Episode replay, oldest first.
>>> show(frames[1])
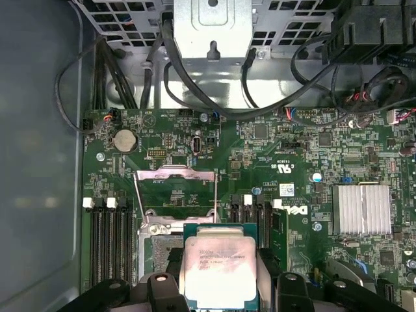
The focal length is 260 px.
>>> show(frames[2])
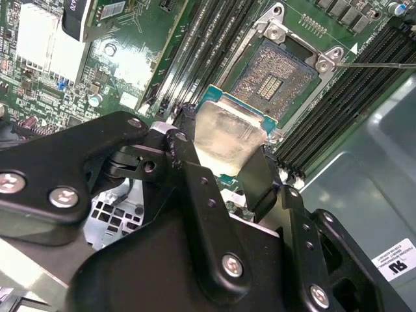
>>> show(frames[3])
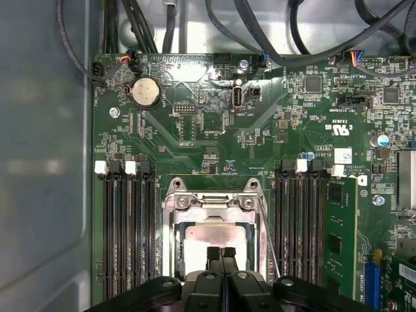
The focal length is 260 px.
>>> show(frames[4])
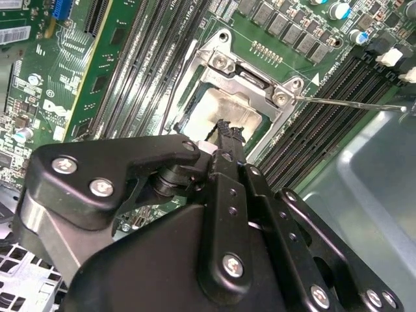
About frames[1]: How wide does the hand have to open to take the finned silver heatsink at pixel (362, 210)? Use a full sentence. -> In reality, the finned silver heatsink at pixel (362, 210) is 4.7 centimeters wide.
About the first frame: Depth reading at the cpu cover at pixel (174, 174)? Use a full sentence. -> From where the picture was taken, the cpu cover at pixel (174, 174) is about 22.7 centimeters away.
